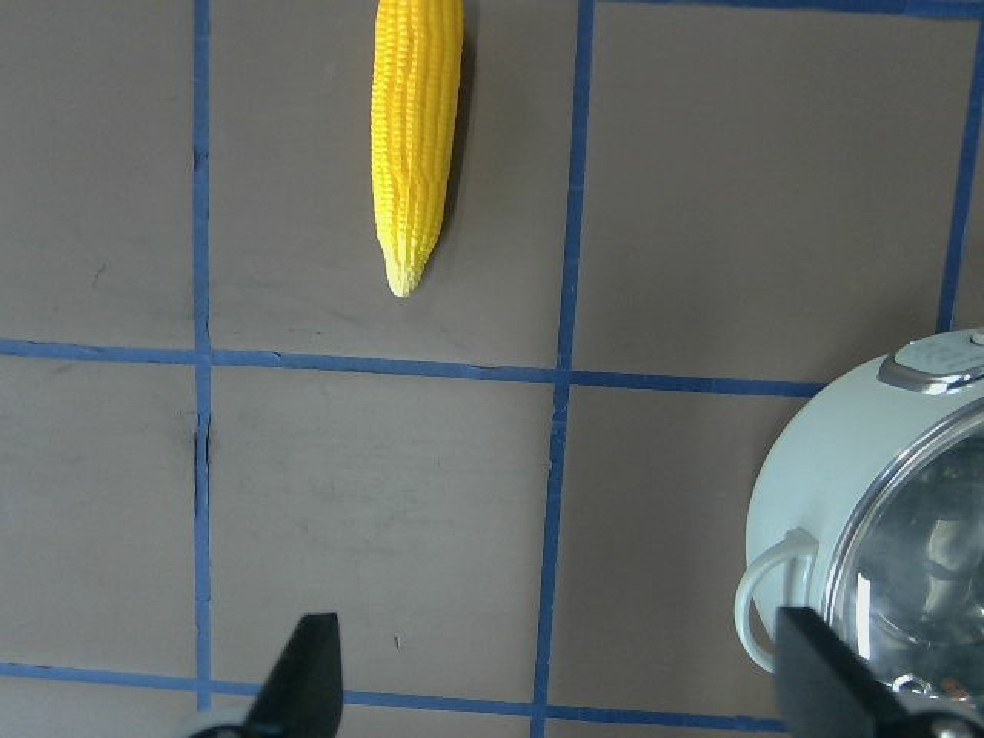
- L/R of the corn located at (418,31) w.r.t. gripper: left
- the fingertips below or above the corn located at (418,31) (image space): below
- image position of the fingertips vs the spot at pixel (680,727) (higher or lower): higher
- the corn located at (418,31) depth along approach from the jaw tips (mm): 267
